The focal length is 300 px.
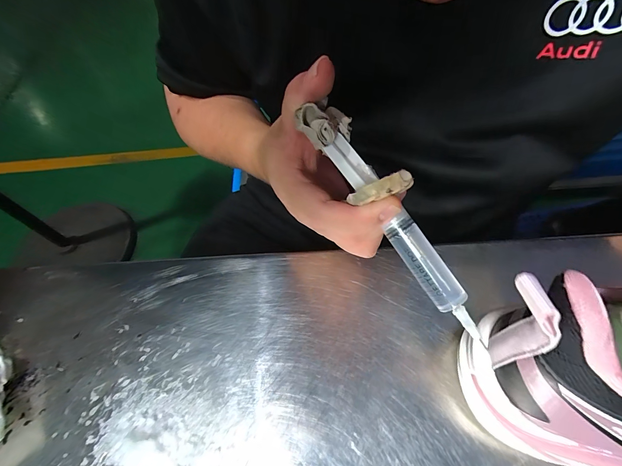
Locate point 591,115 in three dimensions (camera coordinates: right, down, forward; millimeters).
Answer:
(188, -79, 200)

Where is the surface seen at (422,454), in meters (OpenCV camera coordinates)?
(0.063, 0.125, 0.168)

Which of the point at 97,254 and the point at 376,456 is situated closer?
the point at 376,456

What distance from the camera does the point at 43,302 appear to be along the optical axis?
21.9cm

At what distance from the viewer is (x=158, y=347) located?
0.20 meters

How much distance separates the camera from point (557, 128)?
216 millimetres

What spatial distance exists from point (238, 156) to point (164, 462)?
22.7 cm

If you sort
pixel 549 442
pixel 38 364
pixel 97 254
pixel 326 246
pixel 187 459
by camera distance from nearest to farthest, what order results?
pixel 549 442
pixel 187 459
pixel 38 364
pixel 326 246
pixel 97 254

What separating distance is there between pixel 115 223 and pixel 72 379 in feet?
3.36

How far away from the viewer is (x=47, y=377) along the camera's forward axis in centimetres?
19.3

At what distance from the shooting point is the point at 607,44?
181mm

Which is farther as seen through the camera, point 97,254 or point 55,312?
point 97,254

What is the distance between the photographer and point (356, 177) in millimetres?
170

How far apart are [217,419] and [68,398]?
96mm

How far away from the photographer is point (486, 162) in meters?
0.24

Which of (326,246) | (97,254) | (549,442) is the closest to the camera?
(549,442)

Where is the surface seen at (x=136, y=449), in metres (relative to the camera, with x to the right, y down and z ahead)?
(-0.097, 0.121, 0.166)

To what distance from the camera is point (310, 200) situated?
16.9cm

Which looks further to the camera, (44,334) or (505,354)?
(44,334)

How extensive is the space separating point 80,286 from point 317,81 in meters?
0.23

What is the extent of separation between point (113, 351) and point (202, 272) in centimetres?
7.6

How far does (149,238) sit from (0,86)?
38.39 inches

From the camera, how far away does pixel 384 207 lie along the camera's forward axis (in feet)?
0.48
